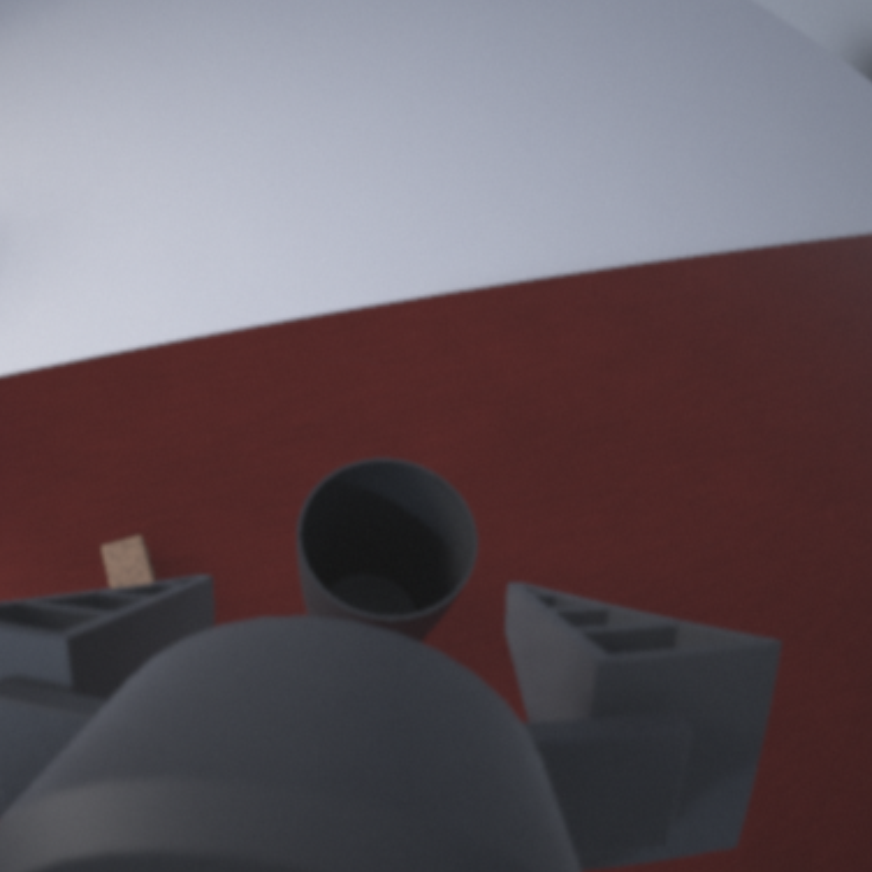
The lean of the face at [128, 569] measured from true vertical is 90 deg.
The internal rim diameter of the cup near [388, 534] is 6 cm.
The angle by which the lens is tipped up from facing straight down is 36 deg.
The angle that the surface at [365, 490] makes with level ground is 88 deg.
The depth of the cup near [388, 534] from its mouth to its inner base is 9 cm.
